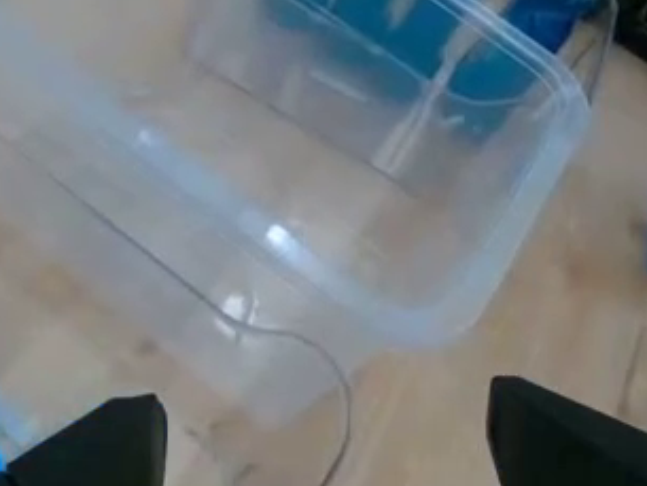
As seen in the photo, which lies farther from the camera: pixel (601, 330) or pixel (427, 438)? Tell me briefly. Comparing pixel (427, 438) and pixel (601, 330), the more distant object is pixel (601, 330).
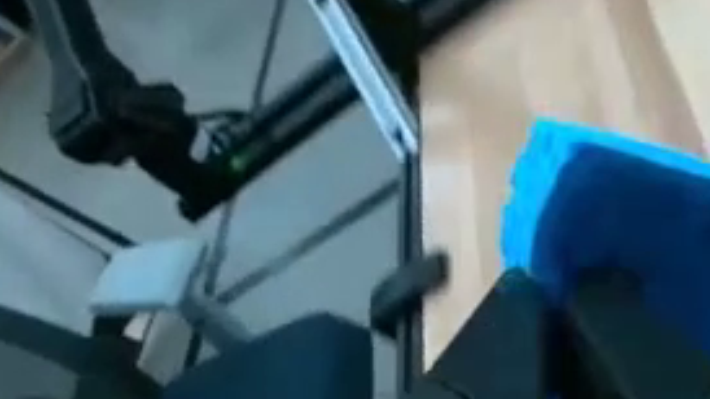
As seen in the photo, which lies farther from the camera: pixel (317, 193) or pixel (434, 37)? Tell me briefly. Comparing pixel (434, 37) and pixel (317, 193), the more distant object is pixel (317, 193).
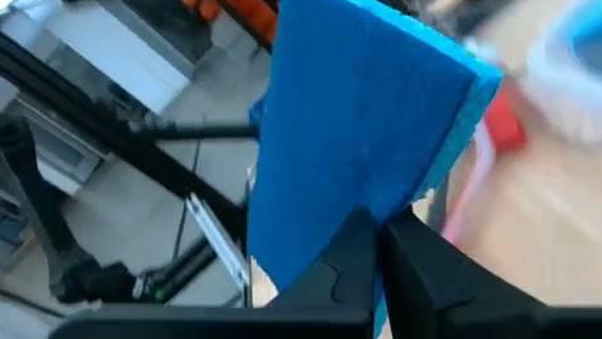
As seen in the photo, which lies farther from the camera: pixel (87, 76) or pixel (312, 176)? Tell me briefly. Comparing pixel (312, 176) and pixel (87, 76), the more distant object is pixel (87, 76).
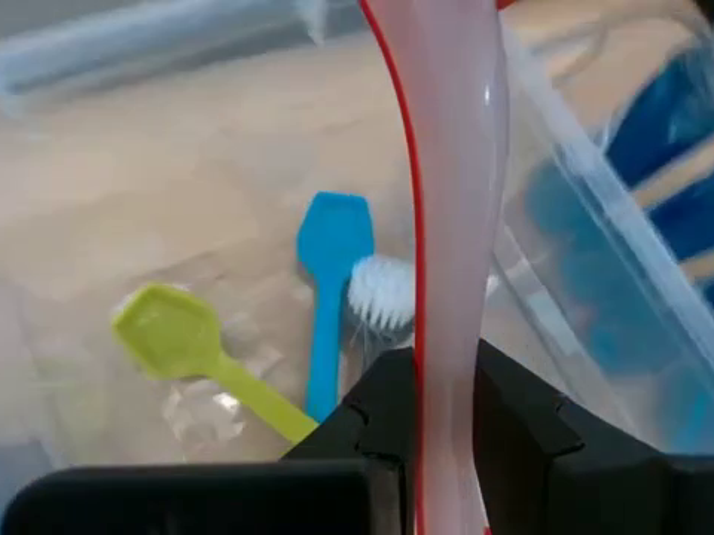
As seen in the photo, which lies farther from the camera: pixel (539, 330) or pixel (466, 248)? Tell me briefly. Comparing pixel (466, 248) and pixel (539, 330), the more distant object is pixel (539, 330).
